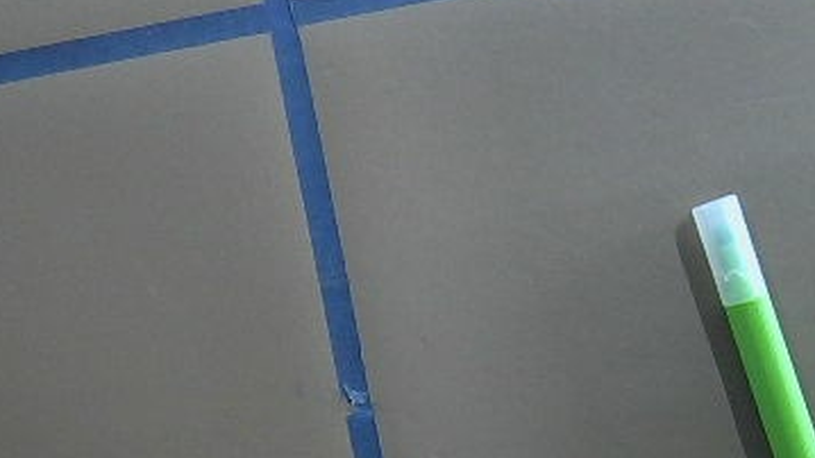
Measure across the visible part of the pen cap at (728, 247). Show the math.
Physical size ≈ 3.6 cm
Edges: (713, 200), (745, 299)
Size in the image = √((745 - 713)² + (299 - 200)²) = 104 px
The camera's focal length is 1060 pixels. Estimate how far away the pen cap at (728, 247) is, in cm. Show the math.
Distance from the camera = focal length × physical size / size in the image = 1060 × 3.6 / 104 = 36.7 cm
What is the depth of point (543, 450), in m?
0.365
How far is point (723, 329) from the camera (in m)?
0.365
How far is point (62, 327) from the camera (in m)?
0.361
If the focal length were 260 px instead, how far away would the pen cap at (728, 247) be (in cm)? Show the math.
Distance from the camera = focal length × physical size / size in the image = 260 × 3.6 / 104 = 9.0 cm
